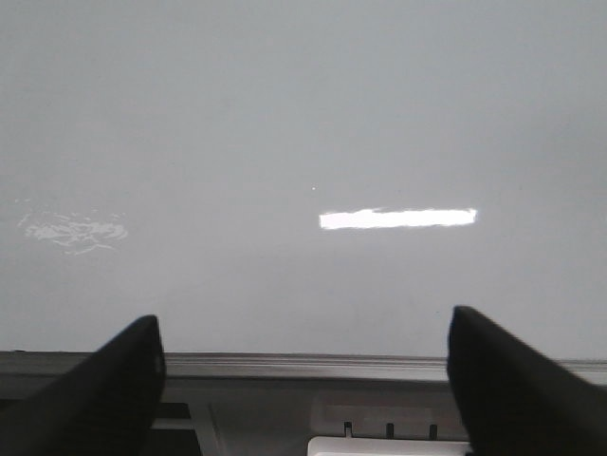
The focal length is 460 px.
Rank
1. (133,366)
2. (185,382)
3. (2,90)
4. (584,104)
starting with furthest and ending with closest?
(2,90) > (185,382) > (584,104) > (133,366)

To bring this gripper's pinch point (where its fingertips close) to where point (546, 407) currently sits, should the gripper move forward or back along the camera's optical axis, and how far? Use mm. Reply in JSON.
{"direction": "back", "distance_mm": 43}

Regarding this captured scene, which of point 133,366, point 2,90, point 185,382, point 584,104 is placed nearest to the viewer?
point 133,366

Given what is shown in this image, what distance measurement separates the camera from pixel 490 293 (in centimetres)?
34.4

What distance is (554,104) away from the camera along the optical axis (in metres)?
0.340

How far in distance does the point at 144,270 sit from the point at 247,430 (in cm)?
19.6

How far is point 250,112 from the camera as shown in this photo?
369mm

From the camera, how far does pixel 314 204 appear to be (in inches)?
14.24

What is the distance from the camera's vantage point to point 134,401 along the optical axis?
0.314 ft

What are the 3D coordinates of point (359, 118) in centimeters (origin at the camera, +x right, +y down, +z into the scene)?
(4.0, -7.7, 35.8)

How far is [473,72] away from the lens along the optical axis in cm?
34.7

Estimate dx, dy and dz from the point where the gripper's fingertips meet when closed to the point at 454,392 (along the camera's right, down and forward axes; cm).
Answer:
(3.5, 1.0, -0.5)

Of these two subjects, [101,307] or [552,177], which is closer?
[552,177]

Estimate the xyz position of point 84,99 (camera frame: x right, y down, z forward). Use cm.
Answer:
(-18.5, -9.8, 38.9)

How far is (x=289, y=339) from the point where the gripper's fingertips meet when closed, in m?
0.253

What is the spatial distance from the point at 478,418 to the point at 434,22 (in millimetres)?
320

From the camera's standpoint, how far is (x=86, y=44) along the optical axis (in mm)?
389

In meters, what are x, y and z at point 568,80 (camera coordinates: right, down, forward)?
(0.189, -0.099, 0.339)

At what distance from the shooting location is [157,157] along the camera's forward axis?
379 mm

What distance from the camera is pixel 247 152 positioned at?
36.9cm

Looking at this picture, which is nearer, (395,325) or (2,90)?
(395,325)

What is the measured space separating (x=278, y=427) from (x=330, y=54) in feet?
1.130

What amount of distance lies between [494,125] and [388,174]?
84 mm

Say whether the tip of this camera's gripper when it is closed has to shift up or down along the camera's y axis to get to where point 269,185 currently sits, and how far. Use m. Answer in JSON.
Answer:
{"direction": "up", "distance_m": 0.057}

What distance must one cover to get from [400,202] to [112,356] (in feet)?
0.940

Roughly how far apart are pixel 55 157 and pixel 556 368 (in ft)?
1.335
